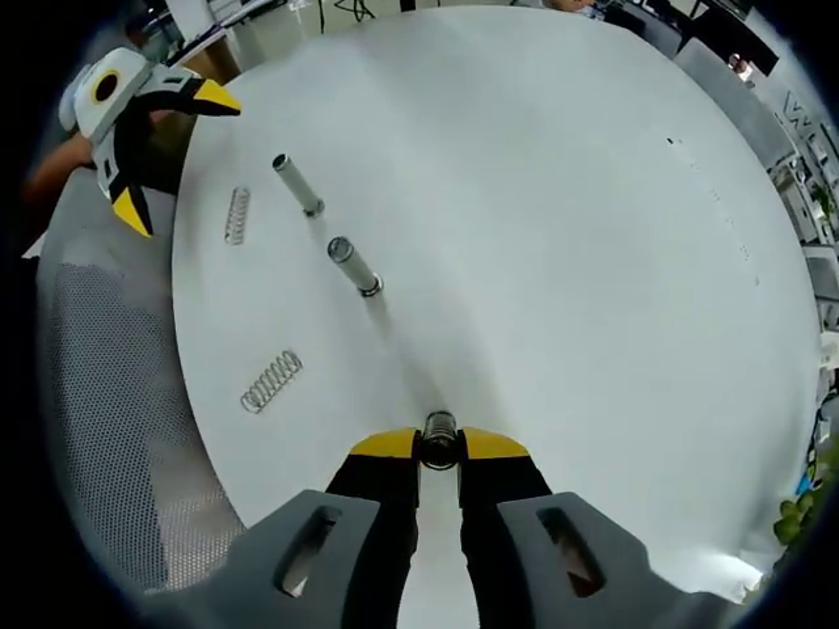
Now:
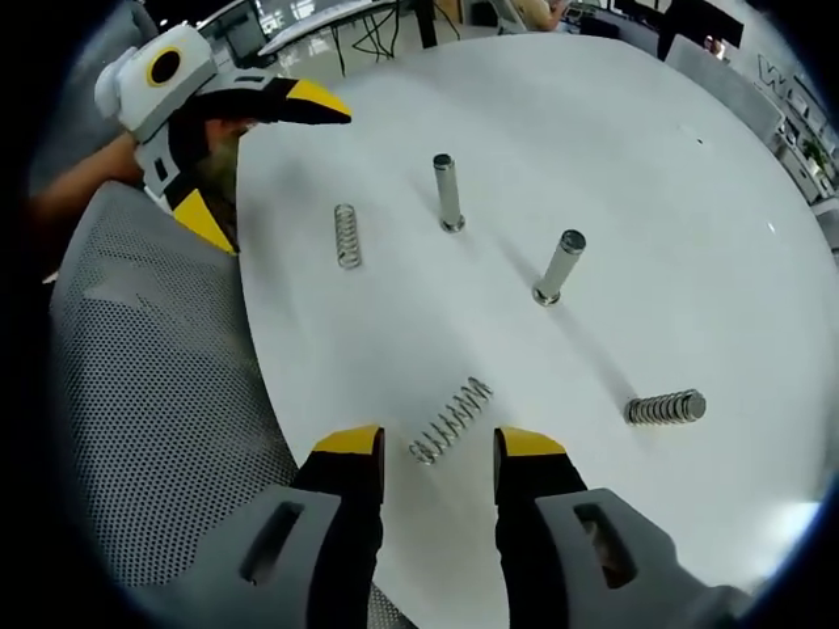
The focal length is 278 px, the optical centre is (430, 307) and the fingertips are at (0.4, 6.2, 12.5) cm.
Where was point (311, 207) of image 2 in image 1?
[230, 179]
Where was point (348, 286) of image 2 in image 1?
[229, 260]
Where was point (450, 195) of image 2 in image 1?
[298, 189]
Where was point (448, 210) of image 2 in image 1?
[305, 200]
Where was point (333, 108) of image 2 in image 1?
[227, 105]
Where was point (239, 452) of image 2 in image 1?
[156, 385]
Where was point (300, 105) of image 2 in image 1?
[204, 103]
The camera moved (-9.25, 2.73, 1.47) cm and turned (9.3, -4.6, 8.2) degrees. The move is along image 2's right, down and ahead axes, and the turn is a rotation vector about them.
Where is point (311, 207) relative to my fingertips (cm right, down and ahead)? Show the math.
In image 1: (230, 179)
Lens distortion: too large to triangulate
Depth by eye ~ 21.7 cm
Right of the camera ~ -10.4 cm
Down from the camera ~ -8.8 cm
From the fingertips = (right, down, depth) - fingertips = (-10.4, -8.8, 21.7) - (0.4, 6.2, 12.5) = (-10.8, -15.0, 9.2) cm
Between the fingers? no
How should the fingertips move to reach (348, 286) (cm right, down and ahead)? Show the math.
In image 1: (229, 260)
Lens distortion: too large to triangulate
Depth by eye ~ 17.8 cm
Right of the camera ~ -5.4 cm
Down from the camera ~ -1.4 cm
From the fingertips = (right, down, depth) - fingertips = (-5.4, -1.4, 17.8) - (0.4, 6.2, 12.5) = (-5.8, -7.6, 5.3) cm
Between the fingers? no
